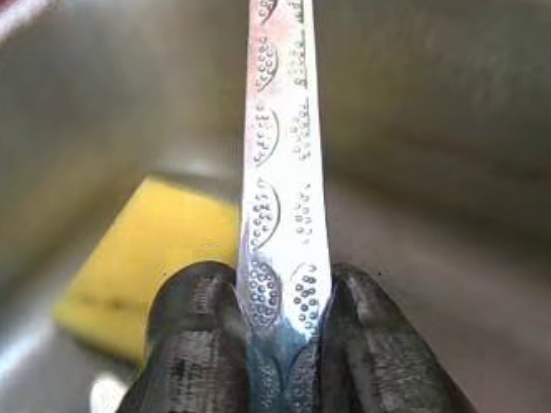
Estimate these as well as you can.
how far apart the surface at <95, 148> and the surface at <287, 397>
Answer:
25.3 centimeters
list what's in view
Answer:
A patterned silver utensil handle, two dark gripper fingers, and a yellow sponge-like block on a metallic surface.
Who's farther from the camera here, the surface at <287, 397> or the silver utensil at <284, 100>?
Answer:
the silver utensil at <284, 100>
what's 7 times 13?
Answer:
91
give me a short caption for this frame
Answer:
A gripper holds an embossed metal utensil over what looks like a metal sink with a yellow block in it.
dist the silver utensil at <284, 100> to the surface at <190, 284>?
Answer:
4.2 centimeters
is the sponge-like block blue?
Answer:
No, it's yellow.
